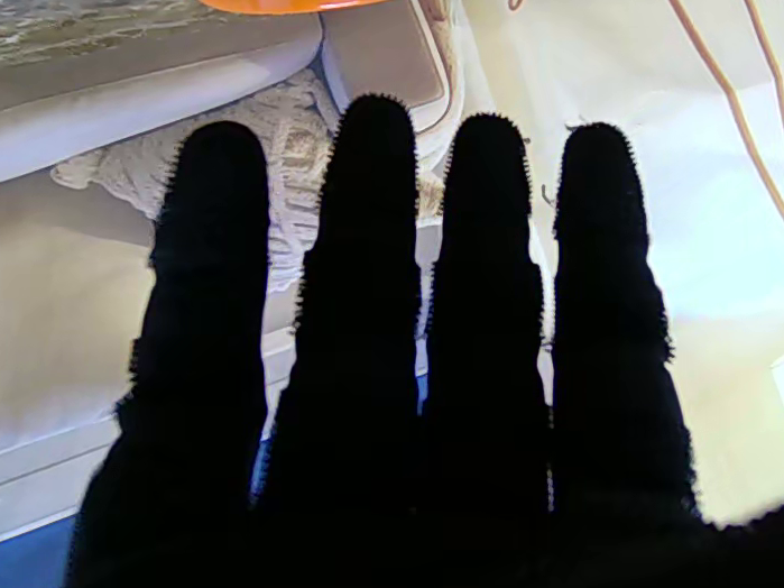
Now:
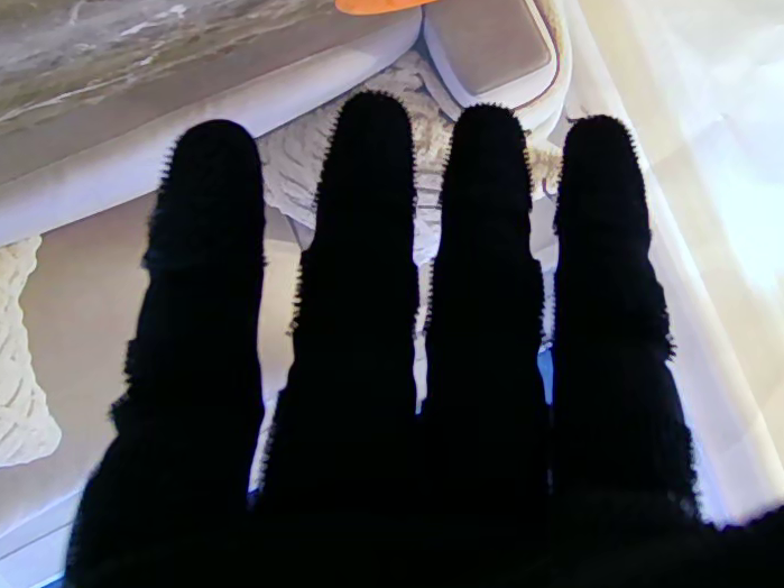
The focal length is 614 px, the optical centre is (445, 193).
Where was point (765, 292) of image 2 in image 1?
hidden
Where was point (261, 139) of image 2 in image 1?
[137, 139]
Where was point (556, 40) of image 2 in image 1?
[451, 77]
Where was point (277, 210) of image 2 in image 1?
[141, 213]
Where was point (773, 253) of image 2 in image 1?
hidden
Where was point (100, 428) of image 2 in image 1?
out of view
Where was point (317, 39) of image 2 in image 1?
[210, 45]
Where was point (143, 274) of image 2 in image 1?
out of view
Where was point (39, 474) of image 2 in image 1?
out of view
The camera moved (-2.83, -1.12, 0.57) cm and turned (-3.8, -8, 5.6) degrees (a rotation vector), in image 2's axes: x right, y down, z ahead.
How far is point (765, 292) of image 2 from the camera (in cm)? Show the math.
Match in image 1: hidden, so can't triangulate
Depth by eye ≈ 56.2 cm
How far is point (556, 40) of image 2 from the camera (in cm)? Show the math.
Match in image 1: (451, 77)
Lens distortion: small
Corrected for the turn = (451, 77) rotated by (3.8, 8, -5.6) degrees = (524, 29)
Parallax in x = 524 - 556 = -32 px
Pixels from centre = 524 - 445 = 79 px
Depth = (focal length * move right - pixels from centre * move ahead) / parallax = (614 * (-2.83) - 79 * 0.57) / (-32) = (-1737.62 - 45.03) / (-32) = -1782.65 / (-32) = 55.7 cm
